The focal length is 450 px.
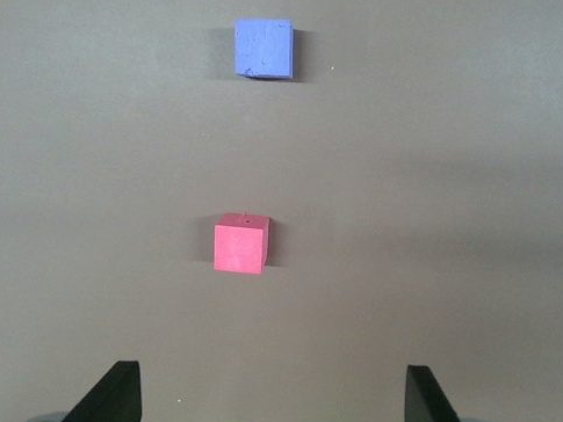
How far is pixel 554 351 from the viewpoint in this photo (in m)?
0.612

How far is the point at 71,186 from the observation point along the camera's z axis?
0.621 metres

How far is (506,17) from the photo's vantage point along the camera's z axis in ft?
1.708

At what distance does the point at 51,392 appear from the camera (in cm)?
70.5

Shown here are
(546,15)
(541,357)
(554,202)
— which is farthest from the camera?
(541,357)

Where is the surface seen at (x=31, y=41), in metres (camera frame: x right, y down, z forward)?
(-0.313, -0.213, 0.580)

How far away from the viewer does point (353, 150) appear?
1.883 ft

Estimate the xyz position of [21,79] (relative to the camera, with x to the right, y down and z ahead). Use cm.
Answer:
(-33.3, -16.9, 59.3)

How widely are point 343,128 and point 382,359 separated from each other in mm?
335

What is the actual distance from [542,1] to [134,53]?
0.494 m

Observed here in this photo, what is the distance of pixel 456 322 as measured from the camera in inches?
24.24

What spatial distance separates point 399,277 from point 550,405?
0.999 feet

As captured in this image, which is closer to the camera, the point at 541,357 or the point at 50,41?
the point at 50,41

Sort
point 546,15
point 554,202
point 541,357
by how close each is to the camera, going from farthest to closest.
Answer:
point 541,357, point 554,202, point 546,15

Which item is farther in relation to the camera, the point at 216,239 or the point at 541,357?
the point at 541,357

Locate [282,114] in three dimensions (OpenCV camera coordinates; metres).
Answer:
(0.002, -0.122, 0.572)

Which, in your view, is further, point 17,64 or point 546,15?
point 17,64

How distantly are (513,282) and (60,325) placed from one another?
0.652 meters

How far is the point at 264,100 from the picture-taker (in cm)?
57.0

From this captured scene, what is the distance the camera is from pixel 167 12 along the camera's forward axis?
55.6cm

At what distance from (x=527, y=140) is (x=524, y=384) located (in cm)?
35.2

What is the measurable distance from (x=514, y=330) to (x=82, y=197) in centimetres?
62.6

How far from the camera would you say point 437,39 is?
53.4 cm
